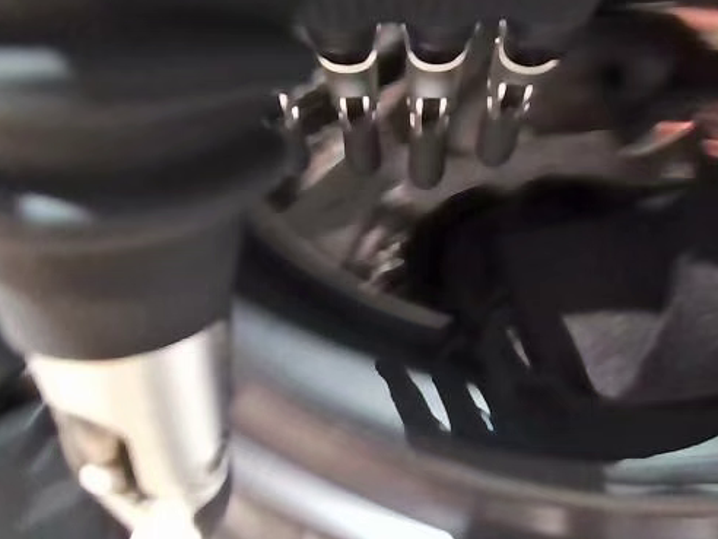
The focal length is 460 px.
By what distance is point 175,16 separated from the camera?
45mm

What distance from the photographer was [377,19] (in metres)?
0.07

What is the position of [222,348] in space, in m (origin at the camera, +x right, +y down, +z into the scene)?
(-0.023, 0.013, 0.079)

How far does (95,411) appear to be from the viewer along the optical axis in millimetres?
74

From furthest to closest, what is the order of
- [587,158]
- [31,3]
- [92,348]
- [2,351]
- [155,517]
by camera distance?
[587,158] → [2,351] → [155,517] → [92,348] → [31,3]

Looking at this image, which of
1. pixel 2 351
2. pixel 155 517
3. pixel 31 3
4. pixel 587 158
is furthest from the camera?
pixel 587 158

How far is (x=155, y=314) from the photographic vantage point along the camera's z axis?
0.222ft

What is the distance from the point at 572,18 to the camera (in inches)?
2.70

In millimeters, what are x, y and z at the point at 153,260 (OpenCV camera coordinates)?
(-26, -1, 60)

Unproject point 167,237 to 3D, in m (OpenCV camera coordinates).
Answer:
(-0.024, -0.004, 0.058)

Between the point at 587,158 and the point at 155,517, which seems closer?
the point at 155,517

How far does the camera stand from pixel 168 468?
0.275 ft

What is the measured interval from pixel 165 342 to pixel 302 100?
0.398ft

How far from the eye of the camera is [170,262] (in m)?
0.06

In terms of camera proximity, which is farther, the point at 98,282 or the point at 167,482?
the point at 167,482

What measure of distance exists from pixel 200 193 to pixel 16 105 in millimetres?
19

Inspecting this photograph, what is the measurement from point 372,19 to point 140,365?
5.9 cm

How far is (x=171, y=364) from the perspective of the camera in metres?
0.07

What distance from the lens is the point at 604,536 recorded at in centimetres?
14.6

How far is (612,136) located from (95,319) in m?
0.18

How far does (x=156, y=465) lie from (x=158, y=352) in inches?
1.10
